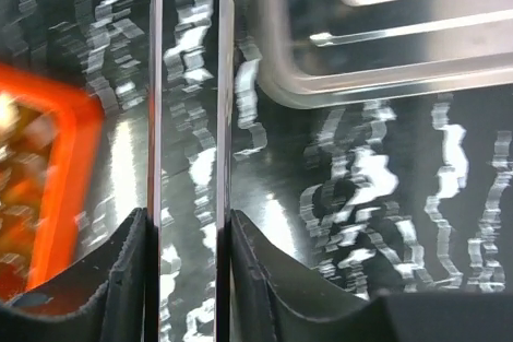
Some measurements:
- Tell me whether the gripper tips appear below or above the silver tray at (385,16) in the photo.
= below
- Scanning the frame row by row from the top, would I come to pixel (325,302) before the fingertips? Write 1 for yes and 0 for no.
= 0
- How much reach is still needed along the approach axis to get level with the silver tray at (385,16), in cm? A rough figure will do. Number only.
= 17
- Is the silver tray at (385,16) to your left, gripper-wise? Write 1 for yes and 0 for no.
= 0
